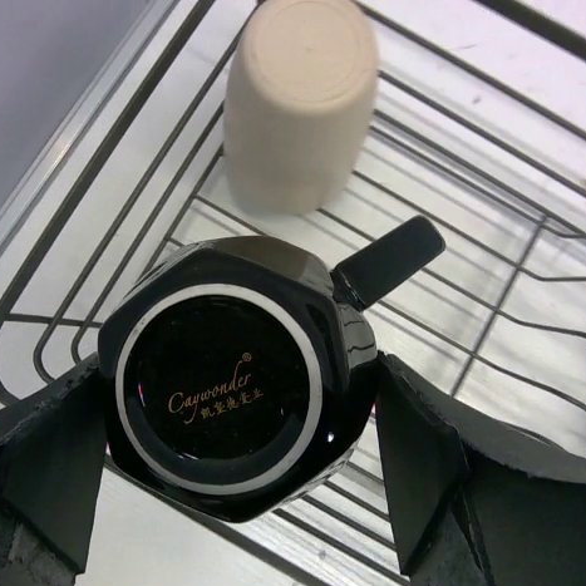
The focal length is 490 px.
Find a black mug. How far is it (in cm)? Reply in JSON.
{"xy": [236, 351], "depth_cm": 12.0}
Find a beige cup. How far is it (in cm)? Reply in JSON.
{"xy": [304, 69], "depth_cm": 18.2}
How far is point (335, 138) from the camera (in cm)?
20.0
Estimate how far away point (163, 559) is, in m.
0.289
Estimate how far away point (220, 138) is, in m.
0.311
